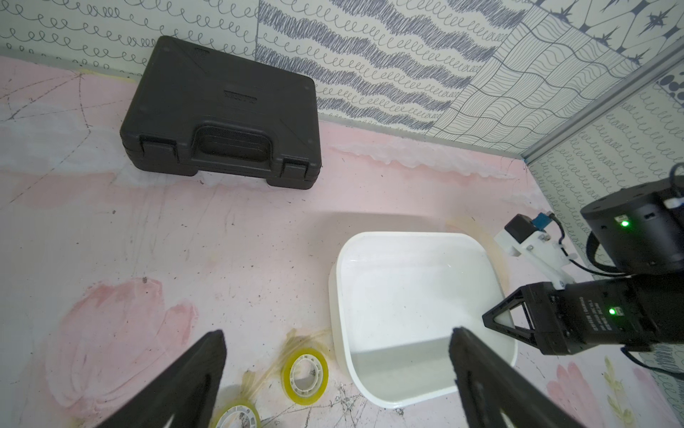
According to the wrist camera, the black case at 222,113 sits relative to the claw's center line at 50 mm up.
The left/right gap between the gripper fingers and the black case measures 150 mm left.
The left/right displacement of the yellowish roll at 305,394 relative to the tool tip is 34 mm left.
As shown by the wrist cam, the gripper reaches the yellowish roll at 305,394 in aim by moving down.
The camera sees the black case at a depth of 311 mm.
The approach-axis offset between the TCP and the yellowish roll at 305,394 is 77 mm.
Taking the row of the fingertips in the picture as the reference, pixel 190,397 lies below it.
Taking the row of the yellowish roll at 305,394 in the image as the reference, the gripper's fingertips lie above it.
